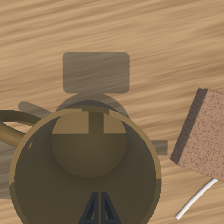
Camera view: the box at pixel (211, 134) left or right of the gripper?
right
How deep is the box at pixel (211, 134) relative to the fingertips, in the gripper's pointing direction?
approximately 106 mm
